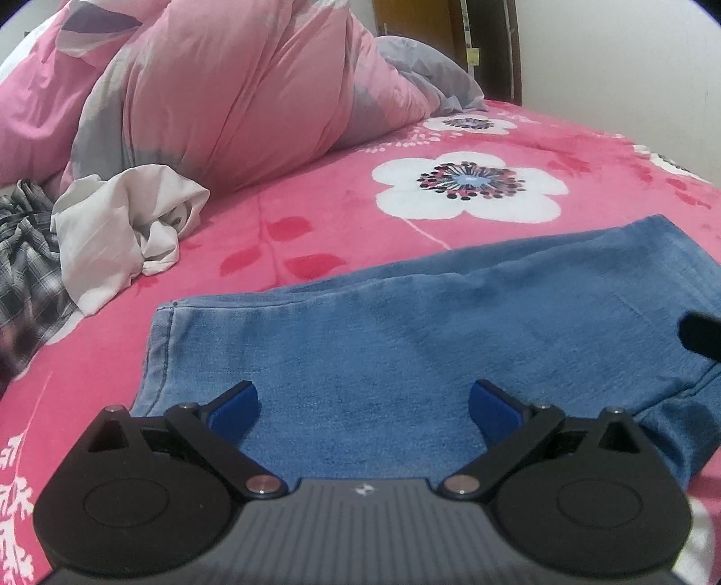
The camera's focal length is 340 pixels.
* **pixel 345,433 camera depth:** 143 mm
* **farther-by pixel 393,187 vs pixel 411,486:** 329 mm
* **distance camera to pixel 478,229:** 291 mm
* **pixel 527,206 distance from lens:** 316 mm
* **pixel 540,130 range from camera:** 591 mm
